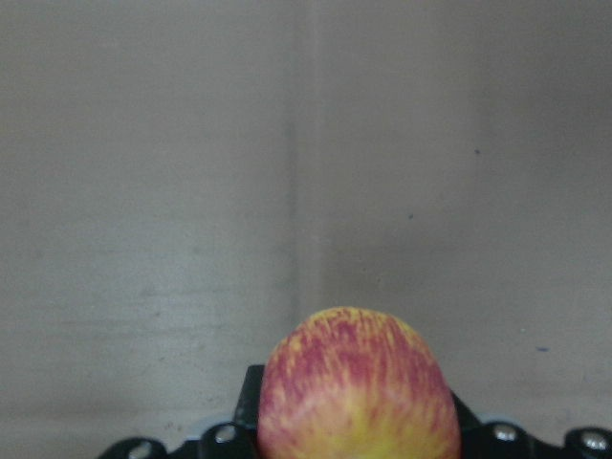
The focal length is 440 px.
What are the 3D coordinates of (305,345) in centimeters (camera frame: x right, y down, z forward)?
(0.0, 3.2, 12.4)

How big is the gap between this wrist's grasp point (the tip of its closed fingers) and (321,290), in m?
0.107

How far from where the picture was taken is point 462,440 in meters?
0.115

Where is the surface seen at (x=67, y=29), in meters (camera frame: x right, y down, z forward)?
(-0.136, -0.115, 0.250)

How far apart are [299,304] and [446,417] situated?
0.517ft

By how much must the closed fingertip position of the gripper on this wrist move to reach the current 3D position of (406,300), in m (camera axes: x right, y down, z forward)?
(0.048, -0.016, 0.107)

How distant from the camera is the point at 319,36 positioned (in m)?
0.255

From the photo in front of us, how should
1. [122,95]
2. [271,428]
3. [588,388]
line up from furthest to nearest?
1. [588,388]
2. [122,95]
3. [271,428]

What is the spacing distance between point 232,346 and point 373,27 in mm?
205

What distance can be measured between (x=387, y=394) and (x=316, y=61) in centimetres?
20.3

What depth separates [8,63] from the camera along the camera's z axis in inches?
9.87

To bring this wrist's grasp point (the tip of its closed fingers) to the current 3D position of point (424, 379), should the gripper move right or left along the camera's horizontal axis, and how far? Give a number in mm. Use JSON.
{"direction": "right", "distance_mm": 18}

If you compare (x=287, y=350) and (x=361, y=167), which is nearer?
(x=287, y=350)

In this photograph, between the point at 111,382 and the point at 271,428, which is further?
the point at 111,382

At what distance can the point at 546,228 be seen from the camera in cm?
26.8

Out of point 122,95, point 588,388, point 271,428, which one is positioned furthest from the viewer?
point 588,388

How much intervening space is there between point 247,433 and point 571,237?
238 millimetres

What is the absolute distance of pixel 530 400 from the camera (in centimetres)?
27.5

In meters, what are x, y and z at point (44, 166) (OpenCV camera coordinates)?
(-0.152, -0.037, 0.256)

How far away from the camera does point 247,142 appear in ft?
0.847

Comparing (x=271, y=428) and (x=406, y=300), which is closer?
(x=271, y=428)

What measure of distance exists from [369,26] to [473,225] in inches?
5.19

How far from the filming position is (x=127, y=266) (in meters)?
0.261

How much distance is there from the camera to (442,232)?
10.47 inches

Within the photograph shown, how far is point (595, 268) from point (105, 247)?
295 millimetres

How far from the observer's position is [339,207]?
263 mm

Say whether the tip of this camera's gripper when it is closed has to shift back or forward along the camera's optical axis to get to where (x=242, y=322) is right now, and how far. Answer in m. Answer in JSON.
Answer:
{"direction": "forward", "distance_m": 0.105}
